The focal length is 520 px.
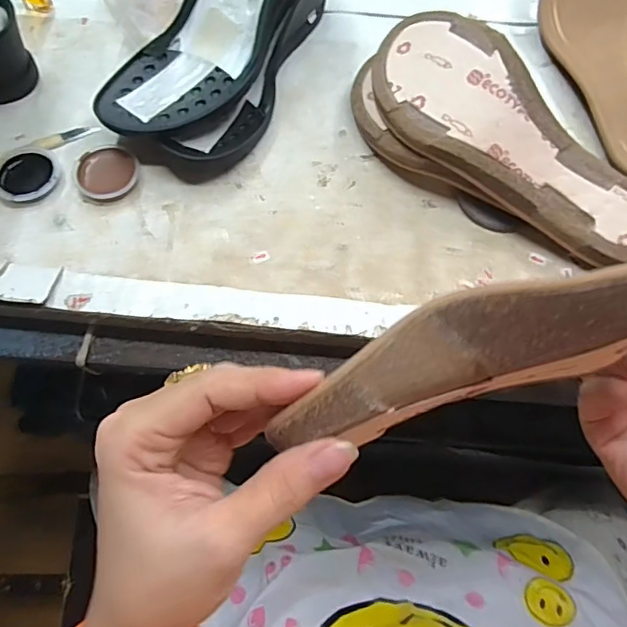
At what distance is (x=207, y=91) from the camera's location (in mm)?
361

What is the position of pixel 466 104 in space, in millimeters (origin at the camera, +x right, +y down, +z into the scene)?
(97, -134, 334)

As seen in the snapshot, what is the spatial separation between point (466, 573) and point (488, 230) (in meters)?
0.315

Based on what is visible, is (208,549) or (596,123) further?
(596,123)

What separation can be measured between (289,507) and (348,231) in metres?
0.216

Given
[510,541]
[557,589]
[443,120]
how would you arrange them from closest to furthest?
[443,120] < [557,589] < [510,541]

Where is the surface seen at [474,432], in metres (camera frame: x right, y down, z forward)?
(0.156, 0.115, 0.531)

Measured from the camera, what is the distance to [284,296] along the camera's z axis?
0.340 metres

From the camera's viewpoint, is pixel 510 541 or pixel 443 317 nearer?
pixel 443 317

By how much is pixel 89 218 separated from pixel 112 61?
0.500 ft

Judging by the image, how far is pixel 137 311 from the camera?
0.328 meters

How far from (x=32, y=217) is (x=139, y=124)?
0.098 m

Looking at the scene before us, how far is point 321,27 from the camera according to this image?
43.4 centimetres

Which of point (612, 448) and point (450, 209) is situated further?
point (450, 209)

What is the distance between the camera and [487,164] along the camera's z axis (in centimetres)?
33.6

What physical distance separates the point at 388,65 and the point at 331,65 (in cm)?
6.8

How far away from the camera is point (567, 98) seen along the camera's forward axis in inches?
16.42

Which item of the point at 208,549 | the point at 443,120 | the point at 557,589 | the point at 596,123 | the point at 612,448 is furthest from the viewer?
the point at 557,589

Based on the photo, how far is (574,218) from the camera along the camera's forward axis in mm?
341

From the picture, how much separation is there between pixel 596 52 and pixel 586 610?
18.12 inches

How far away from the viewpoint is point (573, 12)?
42.7cm

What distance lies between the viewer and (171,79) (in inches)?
14.34

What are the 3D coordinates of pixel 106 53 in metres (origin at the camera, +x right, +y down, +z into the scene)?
(-0.171, -0.216, 0.412)
